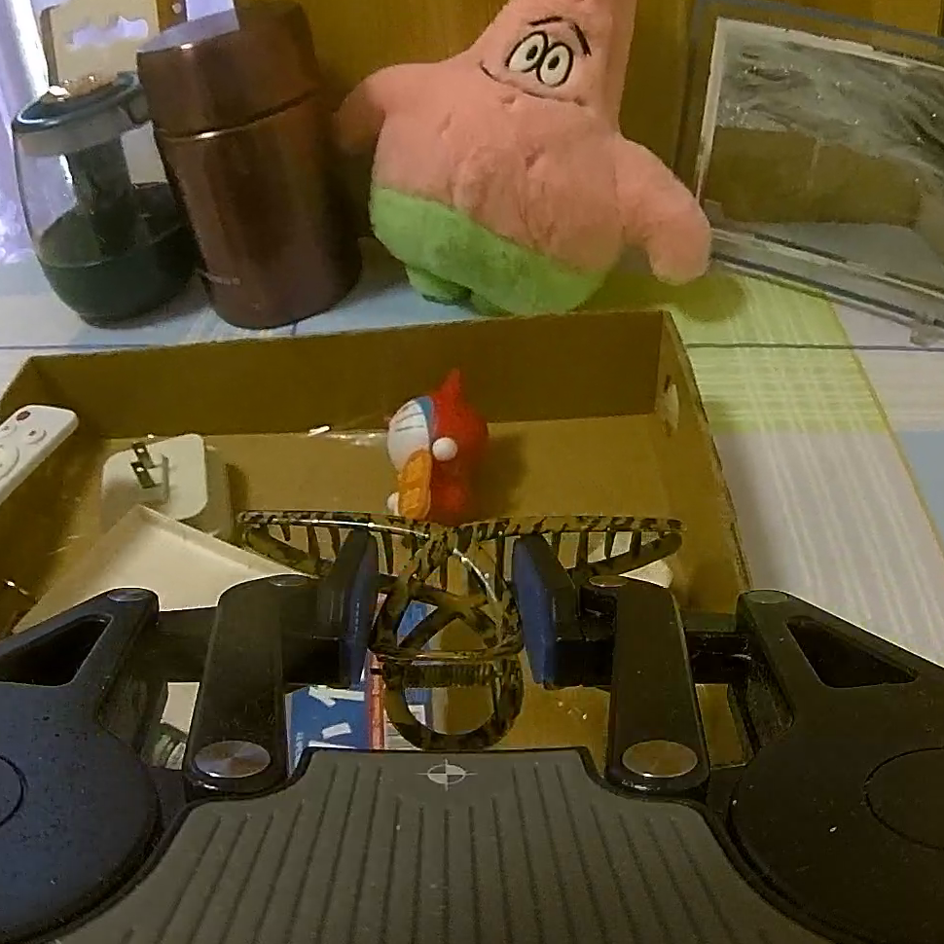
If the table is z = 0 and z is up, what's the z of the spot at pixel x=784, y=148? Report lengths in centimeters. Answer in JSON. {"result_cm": 8.6}
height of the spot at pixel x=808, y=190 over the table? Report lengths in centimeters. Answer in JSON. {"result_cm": 6.4}
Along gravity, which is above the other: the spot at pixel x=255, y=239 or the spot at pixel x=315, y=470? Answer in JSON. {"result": "spot at pixel x=255, y=239"}
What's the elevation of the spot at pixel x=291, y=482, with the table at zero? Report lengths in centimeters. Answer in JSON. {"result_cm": 0.0}
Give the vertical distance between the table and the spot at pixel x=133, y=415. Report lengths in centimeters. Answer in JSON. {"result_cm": 1.6}
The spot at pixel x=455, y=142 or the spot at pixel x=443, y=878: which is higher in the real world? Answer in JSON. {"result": "spot at pixel x=443, y=878"}
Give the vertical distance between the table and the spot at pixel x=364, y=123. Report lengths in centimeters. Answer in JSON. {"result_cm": 10.4}
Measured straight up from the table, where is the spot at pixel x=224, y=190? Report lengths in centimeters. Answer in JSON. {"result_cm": 9.0}
